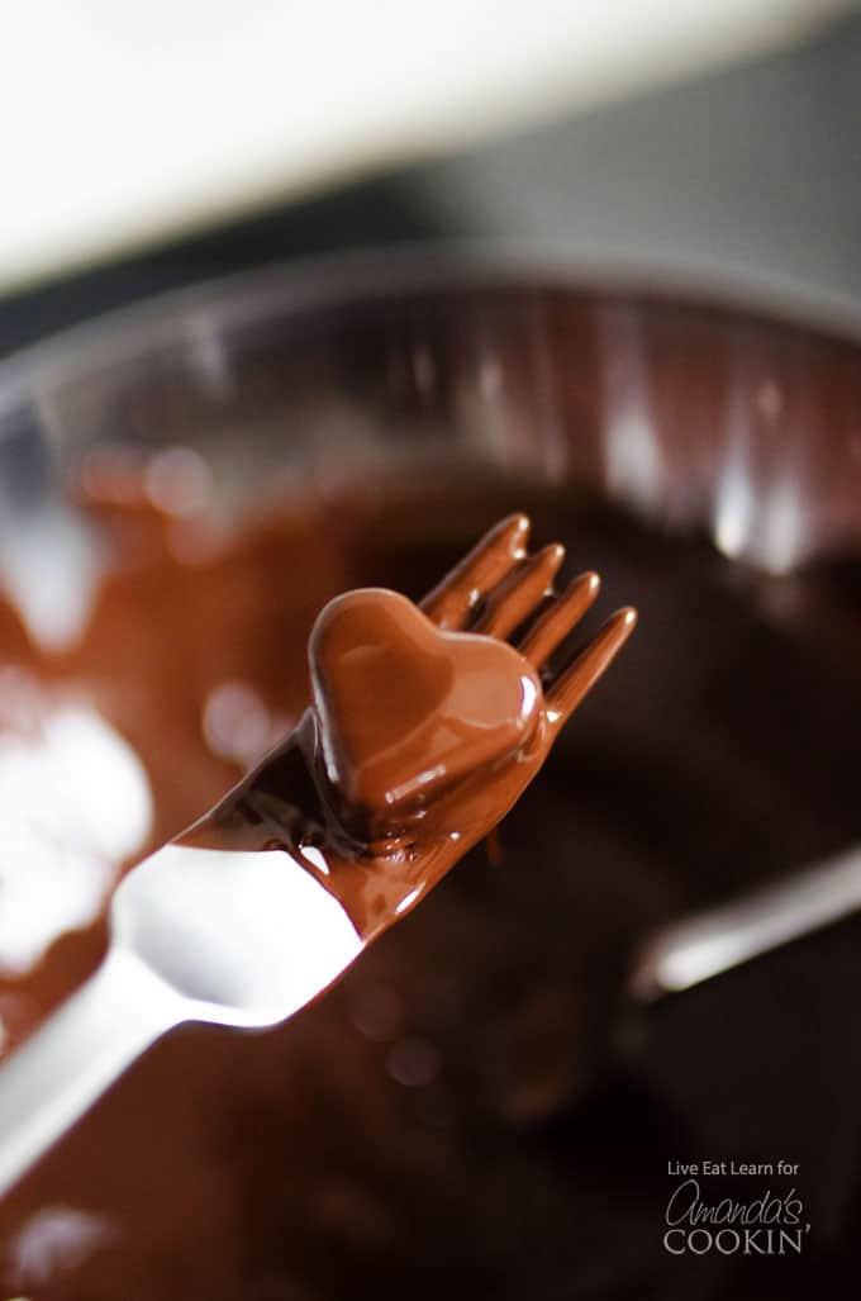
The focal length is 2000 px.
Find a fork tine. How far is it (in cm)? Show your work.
Location: (589, 665)
Endpoints: (551, 720), (632, 608)
Size in pixels = √((632 − 551)² + (720 − 608)²) = 138 px
Real size ≈ 1.8 cm
Distance from the camera = focal length × real size ÷ size in pixels = 2000 × 1.8 ÷ 138 = 26.1 cm
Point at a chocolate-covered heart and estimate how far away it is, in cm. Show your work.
Location: (413, 701)
Endpoints: (312, 664), (527, 739)
Size in pixels = √((527 − 312)² + (739 − 664)²) = 228 px
Real size ≈ 2.8 cm
Distance from the camera = focal length × real size ÷ size in pixels = 2000 × 2.8 ÷ 228 = 24.6 cm
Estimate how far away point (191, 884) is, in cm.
26.2
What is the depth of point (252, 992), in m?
0.26
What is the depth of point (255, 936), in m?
0.26
